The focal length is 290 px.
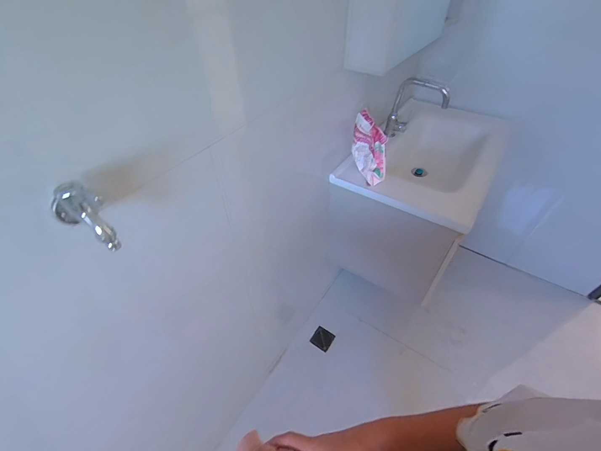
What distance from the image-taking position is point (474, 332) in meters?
1.37

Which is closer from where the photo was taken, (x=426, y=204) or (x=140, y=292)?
(x=426, y=204)

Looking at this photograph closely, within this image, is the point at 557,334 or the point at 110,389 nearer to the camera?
the point at 110,389

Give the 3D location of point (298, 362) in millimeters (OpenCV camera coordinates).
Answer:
(-9, 651, 1381)

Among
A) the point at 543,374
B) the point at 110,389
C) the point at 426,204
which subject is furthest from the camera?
the point at 543,374

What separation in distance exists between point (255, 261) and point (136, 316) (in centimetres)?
55.5

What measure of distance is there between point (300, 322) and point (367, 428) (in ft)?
3.44

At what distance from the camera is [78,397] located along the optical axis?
1.04m

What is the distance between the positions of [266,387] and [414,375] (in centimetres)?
68.0

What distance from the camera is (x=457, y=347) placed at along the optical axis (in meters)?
1.37

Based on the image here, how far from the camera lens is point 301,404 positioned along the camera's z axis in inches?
52.22

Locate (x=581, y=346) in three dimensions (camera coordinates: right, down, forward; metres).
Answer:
(1.205, 0.521, 1.253)

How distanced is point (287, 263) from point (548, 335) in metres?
1.21

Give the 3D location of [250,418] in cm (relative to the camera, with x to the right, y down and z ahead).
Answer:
(-21.7, 83.2, 125.8)

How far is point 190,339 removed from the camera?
132.1cm

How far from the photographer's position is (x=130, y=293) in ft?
4.12

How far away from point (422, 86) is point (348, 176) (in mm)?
422

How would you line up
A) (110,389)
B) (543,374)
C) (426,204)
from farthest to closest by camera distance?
(543,374) → (110,389) → (426,204)

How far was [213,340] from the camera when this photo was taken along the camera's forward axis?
1.34 m

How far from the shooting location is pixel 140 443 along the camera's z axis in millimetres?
1085

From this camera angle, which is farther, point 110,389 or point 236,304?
point 236,304

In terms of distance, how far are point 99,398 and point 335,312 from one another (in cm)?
99.7

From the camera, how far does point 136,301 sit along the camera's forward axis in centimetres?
126.4
